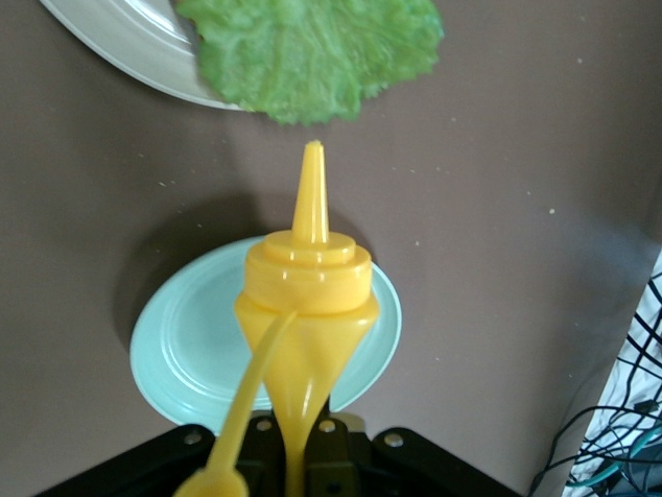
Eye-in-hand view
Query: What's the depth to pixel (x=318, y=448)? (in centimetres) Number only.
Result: 10.7
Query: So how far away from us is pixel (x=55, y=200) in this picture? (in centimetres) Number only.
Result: 23.1
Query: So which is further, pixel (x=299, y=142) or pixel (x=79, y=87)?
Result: pixel (x=299, y=142)
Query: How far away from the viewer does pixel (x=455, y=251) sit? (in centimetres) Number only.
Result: 33.6
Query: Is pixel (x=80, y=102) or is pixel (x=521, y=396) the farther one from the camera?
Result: pixel (x=521, y=396)
